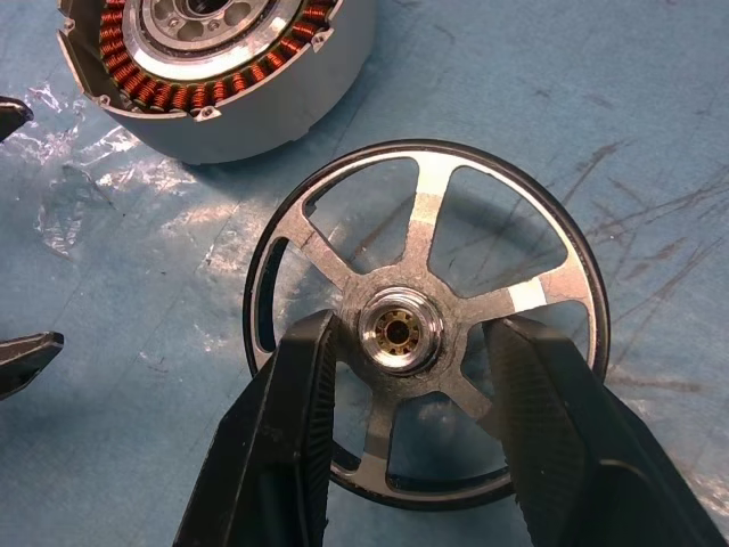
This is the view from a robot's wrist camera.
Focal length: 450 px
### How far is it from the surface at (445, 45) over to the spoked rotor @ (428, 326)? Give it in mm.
About 104 millimeters.

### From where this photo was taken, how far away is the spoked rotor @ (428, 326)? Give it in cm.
About 9.2 centimeters.

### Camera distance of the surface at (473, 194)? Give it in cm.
About 13.4 centimeters.

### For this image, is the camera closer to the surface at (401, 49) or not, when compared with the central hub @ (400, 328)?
No.

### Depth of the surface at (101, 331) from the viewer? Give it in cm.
About 15.6 centimeters.

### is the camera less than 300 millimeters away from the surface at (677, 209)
Yes.

